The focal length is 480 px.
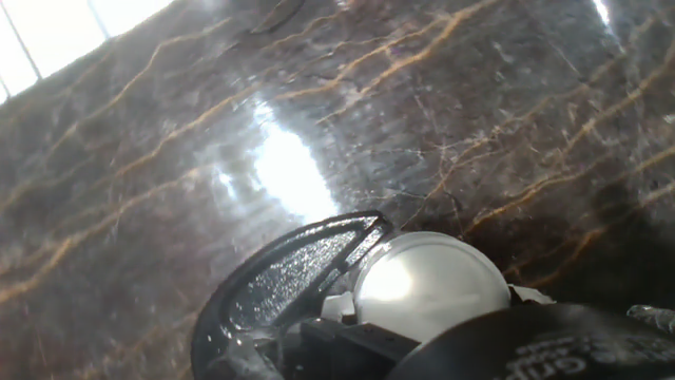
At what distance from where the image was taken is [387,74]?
10.86 inches

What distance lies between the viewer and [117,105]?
10.88 inches

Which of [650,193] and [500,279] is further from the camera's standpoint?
[650,193]

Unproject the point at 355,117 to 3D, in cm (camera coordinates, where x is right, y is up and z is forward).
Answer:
(0.7, 4.4, 27.5)

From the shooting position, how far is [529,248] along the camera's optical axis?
27.3cm

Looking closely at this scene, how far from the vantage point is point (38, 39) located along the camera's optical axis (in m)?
0.278

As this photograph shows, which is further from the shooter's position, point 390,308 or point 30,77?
point 30,77

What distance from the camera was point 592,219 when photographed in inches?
10.76

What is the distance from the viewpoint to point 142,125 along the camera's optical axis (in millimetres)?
276

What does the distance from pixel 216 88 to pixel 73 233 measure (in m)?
0.117

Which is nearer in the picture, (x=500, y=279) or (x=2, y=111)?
(x=500, y=279)

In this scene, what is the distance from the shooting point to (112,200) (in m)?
0.275

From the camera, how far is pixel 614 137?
0.275 m

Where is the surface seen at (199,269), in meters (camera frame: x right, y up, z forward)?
(-0.083, -0.044, 0.274)

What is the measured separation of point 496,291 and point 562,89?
14.0 centimetres

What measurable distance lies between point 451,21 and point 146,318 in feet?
0.801

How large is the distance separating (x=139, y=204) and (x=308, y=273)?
0.106 m

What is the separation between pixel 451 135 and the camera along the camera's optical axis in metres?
0.275

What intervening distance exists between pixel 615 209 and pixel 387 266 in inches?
6.14

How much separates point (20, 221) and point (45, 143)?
4.7cm

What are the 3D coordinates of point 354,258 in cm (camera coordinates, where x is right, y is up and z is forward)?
(0.5, -3.4, 25.1)
